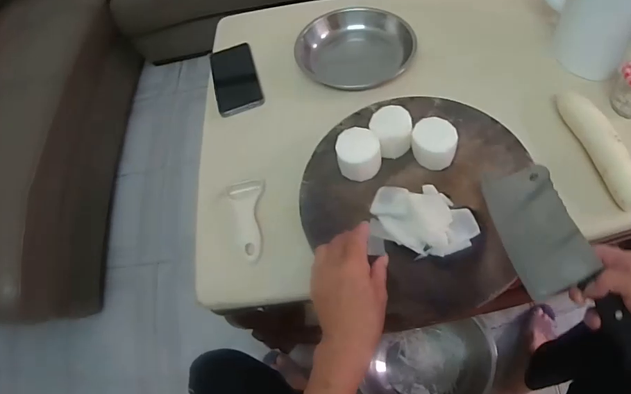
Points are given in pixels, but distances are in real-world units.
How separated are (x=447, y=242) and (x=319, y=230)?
151 millimetres

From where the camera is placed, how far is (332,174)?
0.557 m

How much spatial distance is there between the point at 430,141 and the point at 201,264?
0.345 metres

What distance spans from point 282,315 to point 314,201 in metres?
0.344

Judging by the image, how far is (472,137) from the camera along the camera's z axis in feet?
1.840

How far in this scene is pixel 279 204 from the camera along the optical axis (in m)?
0.583

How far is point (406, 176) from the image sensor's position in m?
0.539

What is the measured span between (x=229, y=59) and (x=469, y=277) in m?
0.563

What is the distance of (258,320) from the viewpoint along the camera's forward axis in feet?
2.543

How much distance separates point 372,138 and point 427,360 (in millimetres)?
596

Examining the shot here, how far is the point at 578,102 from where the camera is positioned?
1.825ft

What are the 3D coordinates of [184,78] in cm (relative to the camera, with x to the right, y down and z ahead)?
(-49.7, -42.2, 148.7)

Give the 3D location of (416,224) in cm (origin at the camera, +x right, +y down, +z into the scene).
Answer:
(11.7, 3.3, 49.0)

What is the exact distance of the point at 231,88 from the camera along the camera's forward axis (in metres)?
0.711

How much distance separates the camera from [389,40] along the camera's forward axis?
0.680 m

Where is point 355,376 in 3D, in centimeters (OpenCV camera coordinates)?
(3.2, 16.9, 37.7)

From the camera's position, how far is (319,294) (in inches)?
16.84
